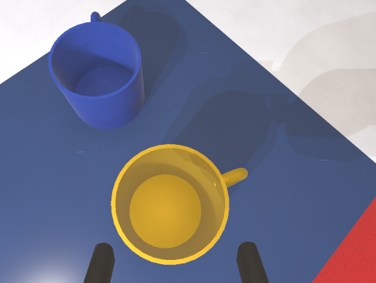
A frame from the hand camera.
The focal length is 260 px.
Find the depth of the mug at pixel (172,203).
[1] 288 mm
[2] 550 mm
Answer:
1
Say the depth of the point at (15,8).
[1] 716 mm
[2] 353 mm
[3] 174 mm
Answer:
2
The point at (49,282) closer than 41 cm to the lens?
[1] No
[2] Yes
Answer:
2
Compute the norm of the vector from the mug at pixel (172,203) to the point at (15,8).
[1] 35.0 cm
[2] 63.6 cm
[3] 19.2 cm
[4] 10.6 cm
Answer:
1
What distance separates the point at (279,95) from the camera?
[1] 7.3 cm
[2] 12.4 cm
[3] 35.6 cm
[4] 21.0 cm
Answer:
3
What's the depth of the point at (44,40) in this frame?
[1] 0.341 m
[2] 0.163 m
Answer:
1
